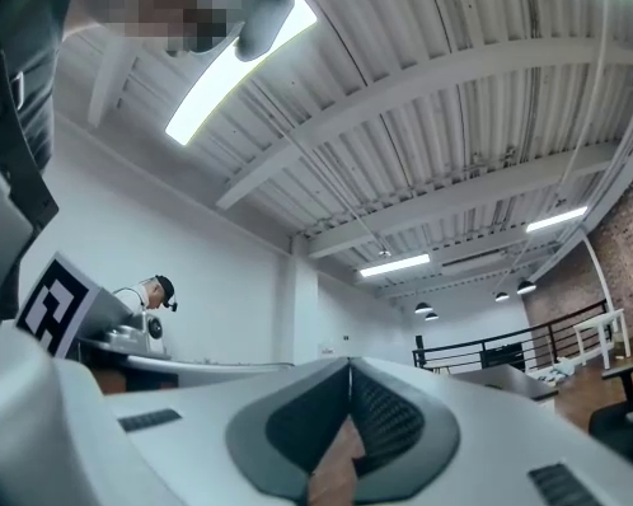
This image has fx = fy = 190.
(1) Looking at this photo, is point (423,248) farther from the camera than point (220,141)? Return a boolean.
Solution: True
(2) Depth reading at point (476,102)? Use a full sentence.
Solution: Relative to the camera, point (476,102) sits at a depth of 1.15 m.
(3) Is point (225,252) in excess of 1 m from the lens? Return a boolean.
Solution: True
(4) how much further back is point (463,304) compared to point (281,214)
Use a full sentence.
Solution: Taking point (281,214) as the reference, point (463,304) is farther away by 1.98 m.
